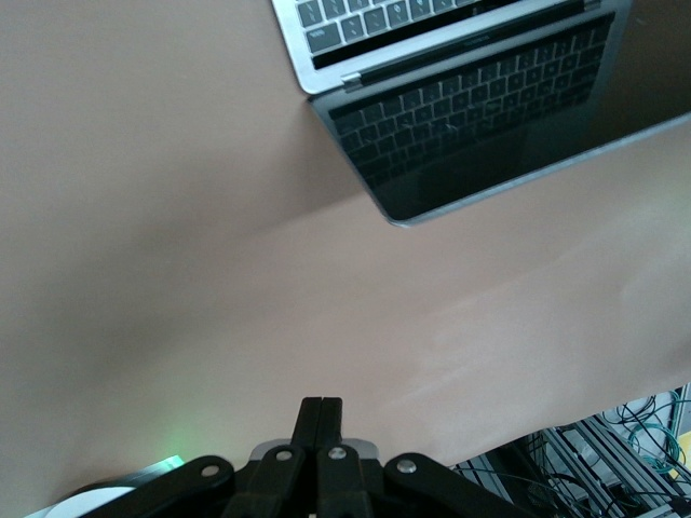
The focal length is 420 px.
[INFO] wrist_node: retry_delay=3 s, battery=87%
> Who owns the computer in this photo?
I can't tell who owns it from the photo.
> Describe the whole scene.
An open laptop with a dark screen lies near the top of a plain, pale pinkish-beige surface. A black mechanical gripper reaches in from the bottom edge, with a faint green glow to its left. In the lower right corner, beyond the surface, there is a tangle of cables and metal bars.
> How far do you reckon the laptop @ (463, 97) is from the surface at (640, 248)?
~37.7cm
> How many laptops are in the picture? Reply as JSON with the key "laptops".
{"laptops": 1}
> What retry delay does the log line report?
The log line reports a retry delay of 3 s.
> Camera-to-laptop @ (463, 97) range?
Its depth is about 27.8cm.
